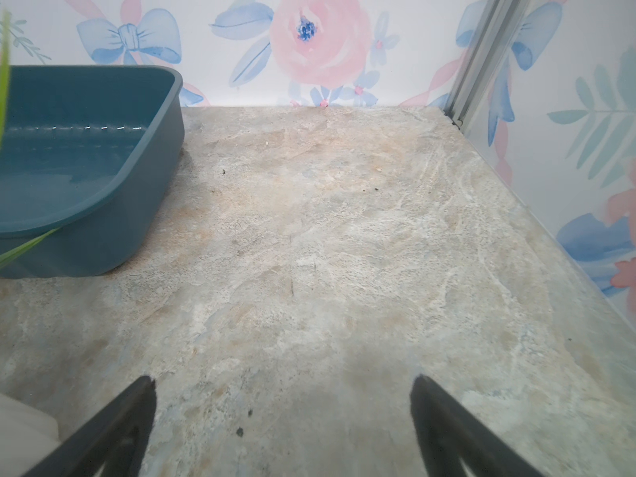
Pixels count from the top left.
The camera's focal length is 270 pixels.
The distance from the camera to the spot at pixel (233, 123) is 37 cm.
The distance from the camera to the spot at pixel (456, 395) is 18 cm.
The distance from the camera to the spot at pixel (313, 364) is 18 cm.
